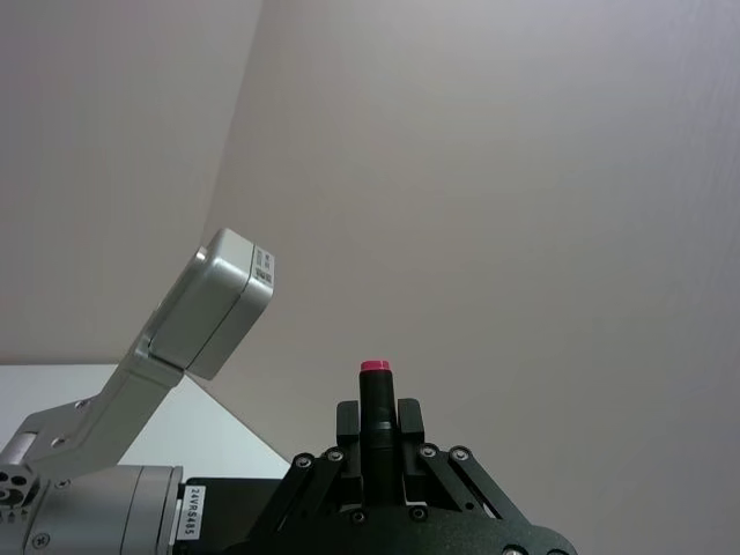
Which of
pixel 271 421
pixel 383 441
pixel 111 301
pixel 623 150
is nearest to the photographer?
pixel 383 441

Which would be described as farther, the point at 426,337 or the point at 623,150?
the point at 426,337

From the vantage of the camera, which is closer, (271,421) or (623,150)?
(623,150)

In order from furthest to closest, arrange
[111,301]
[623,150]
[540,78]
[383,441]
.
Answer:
[111,301] → [540,78] → [623,150] → [383,441]

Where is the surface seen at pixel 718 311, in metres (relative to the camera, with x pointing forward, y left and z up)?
(0.328, -0.255, -0.024)

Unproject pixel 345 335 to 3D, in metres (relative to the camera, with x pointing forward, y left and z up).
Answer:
(0.581, 0.028, -0.074)

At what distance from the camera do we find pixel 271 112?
2.424ft

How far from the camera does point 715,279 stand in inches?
13.06

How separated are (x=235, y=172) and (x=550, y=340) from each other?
604mm

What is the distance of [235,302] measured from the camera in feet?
0.480

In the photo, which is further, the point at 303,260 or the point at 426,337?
the point at 303,260

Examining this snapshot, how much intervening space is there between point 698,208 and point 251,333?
1.938 feet

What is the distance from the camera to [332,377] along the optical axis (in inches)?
23.18

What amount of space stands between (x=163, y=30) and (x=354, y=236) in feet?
1.431

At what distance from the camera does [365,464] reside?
0.443 ft

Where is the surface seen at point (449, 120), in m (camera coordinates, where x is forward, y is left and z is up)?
(0.508, -0.091, 0.176)

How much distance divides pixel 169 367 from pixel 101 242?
660mm

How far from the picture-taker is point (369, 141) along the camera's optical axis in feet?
1.922

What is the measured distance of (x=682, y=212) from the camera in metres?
0.350

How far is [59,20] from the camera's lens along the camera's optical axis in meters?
0.589

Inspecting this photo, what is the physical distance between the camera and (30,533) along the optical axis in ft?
0.560

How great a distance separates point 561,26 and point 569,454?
39.7 centimetres

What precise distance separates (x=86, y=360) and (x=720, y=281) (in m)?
0.848
